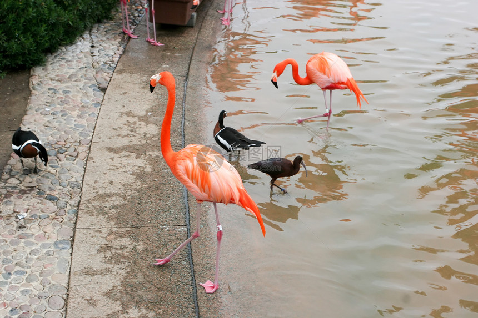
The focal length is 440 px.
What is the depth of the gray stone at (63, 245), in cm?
411.7
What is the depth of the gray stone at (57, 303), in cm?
356.2
